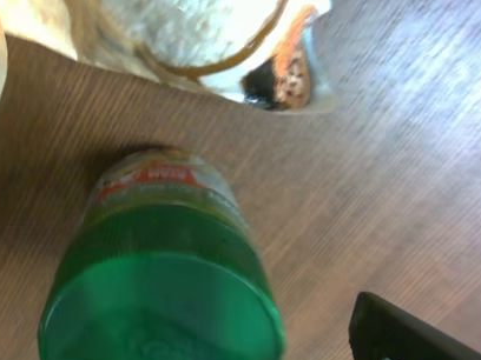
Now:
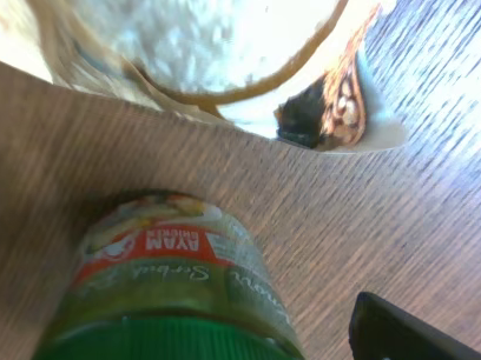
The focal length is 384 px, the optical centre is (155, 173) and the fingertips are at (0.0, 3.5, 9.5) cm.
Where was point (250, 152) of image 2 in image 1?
[226, 117]
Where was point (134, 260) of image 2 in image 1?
[140, 183]
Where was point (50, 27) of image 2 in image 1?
[79, 19]
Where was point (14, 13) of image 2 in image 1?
[53, 8]
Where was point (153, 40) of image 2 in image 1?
[156, 29]
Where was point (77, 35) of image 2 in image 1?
[101, 25]
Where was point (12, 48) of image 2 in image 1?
[49, 34]
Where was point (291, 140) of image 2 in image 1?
[254, 105]
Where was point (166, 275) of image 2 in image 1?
[162, 190]
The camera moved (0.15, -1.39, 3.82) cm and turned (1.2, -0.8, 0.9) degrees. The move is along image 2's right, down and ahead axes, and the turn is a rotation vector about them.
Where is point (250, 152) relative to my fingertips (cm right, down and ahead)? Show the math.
In image 1: (226, 117)
Lens distortion: small
With the camera's turn undone = (226, 117) rotated by (-1.2, 0.8, -0.9) degrees = (231, 124)
Shift in y = 124 - 152 = -28 px
Pixels from centre = 124 - 173 = -49 px
Depth = (focal length × move down - pixels from centre × move ahead) / shift = (384 × (-1.39) - (-49) × 3.82) / (-28) = (-533.76 - (-187.18)) / (-28) = -346.58 / (-28) = 12.4 cm
Right of the camera = (x - centre x) × depth / focal length = (250 - 155) × 12.4 / 384 = 3.1 cm
Down from the camera = (y - centre y) × depth / focal length = (152 - 173) × 12.4 / 384 = -0.7 cm
Offset = (right, down, depth) - fingertips = (3.1, -0.7, 12.4) - (0.0, 3.5, 9.5) = (3.1, -4.2, 2.9) cm
If I closed now, would that point be between the fingertips? no
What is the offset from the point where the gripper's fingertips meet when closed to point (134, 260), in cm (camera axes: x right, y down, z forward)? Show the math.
In image 1: (140, 183)
Lens distortion: small
With the camera's turn undone = (140, 183) rotated by (-1.2, 0.8, -0.9) degrees = (146, 191)
Shift in y = 191 - 260 = -69 px
Pixels from centre = 191 - 173 = 18 px
Depth = (focal length × move down - pixels from centre × move ahead) / shift = (384 × (-1.39) - 18 × 3.82) / (-69) = (-533.76 - 68.76) / (-69) = -602.52 / (-69) = 8.7 cm
Right of the camera = (x - centre x) × depth / focal length = (134 - 155) × 8.7 / 384 = -0.5 cm
Down from the camera = (y - centre y) × depth / focal length = (260 - 173) × 8.7 / 384 = 2.0 cm
Offset = (right, down, depth) - fingertips = (-0.5, 2.0, 8.7) - (0.0, 3.5, 9.5) = (-0.5, -1.5, -0.8) cm
If I closed now, would that point be between the fingertips? maybe
